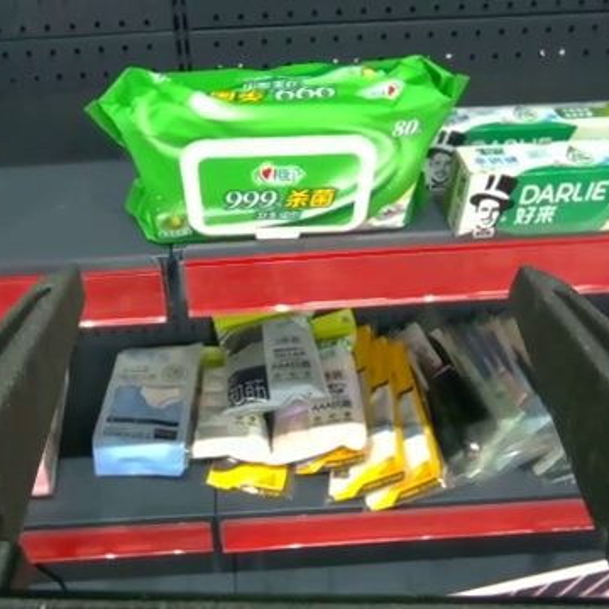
(1) Estimate the tall pale blue wipes pack at pixel x=142, y=425's real width, not how big it looks in the image. Give it in centimeters. Tell me briefly.
Solution: Looks like 11.8 cm.
(2) If I'm looking through this camera, how far away is the green wipes pack at pixel x=278, y=153 in centimeters? Answer in a sentence.
Solution: The green wipes pack at pixel x=278, y=153 sits about 32.7 cm away.
(3) What is the longest measurement of the tall pale blue wipes pack at pixel x=142, y=425 in centimeters? Tell me briefly.
Solution: Probably 17.1 cm.
